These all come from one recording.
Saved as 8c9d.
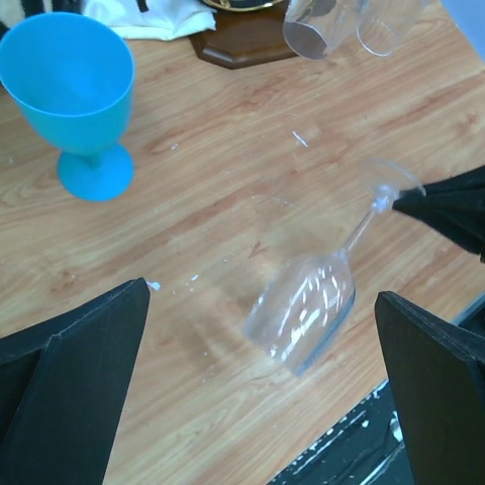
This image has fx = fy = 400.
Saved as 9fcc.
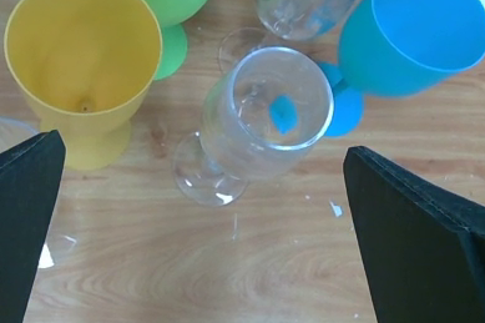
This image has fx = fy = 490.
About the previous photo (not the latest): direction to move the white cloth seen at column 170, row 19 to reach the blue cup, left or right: left
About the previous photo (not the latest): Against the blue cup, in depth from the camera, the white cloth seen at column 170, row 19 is farther.
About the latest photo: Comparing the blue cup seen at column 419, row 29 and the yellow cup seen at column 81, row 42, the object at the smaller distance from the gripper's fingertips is the yellow cup.
